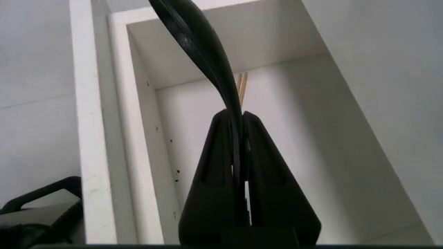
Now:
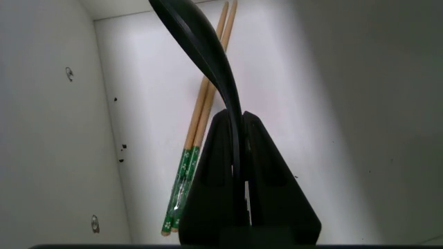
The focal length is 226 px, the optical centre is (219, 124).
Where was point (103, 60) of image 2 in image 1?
[162, 115]
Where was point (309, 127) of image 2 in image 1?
[300, 155]
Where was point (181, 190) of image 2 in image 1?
hidden
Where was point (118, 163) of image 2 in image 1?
[174, 182]
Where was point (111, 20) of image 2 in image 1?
[167, 89]
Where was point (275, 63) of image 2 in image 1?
[274, 113]
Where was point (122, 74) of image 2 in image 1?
[175, 123]
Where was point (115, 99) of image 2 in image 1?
[171, 140]
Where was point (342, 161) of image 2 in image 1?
[324, 178]
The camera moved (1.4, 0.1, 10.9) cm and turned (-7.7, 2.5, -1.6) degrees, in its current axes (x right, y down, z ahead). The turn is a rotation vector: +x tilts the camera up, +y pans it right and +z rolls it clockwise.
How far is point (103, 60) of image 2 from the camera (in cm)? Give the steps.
Match in image 1: (162, 115)
Lens distortion: small
Corrected for the turn = (162, 115) rotated by (7.7, -2.5, 1.6) degrees = (151, 82)
Parallax in x = 151 - 103 = 48 px
Pixels from centre = 151 - 219 = -68 px
Depth = (focal length * move right - pixels from centre * move ahead) / parallax = (226 * 1.4 - (-68) * 10.9) / 48 = (316.4 - (-741.2)) / 48 = 1057.6 / 48 = 22.0 cm
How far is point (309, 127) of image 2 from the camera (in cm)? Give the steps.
Match in image 1: (300, 155)
Lens distortion: small
Corrected for the turn = (300, 155) rotated by (7.7, -2.5, 1.6) degrees = (288, 126)
Parallax in x = 288 - 309 = -21 px
Pixels from centre = 288 - 219 = 69 px
Depth = (focal length * move right - pixels from centre * move ahead) / parallax = (226 * 1.4 - 69 * 10.9) / (-21) = (316.4 - 752.1) / (-21) = -435.7 / (-21) = 20.7 cm
